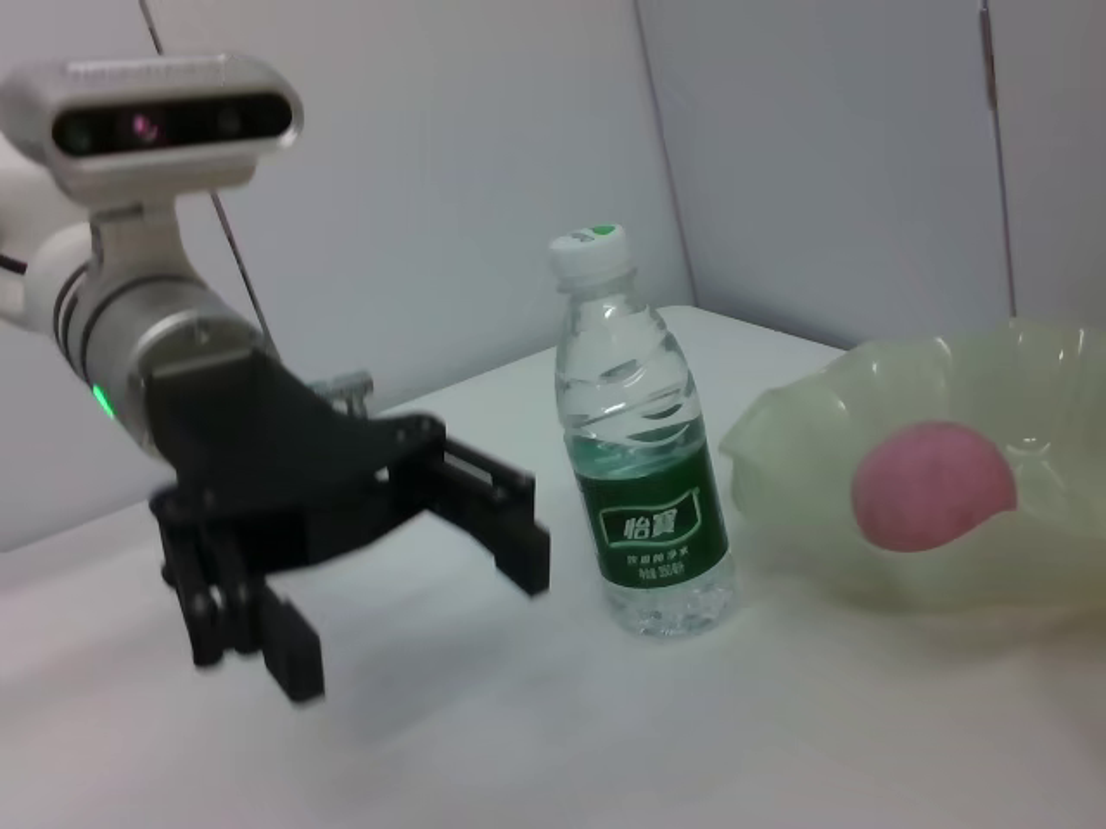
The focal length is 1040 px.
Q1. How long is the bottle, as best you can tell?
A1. 7.1 inches

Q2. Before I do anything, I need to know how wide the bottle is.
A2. 2.3 inches

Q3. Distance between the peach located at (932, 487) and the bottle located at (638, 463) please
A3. 4.7 inches

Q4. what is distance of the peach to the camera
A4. 16.7 inches

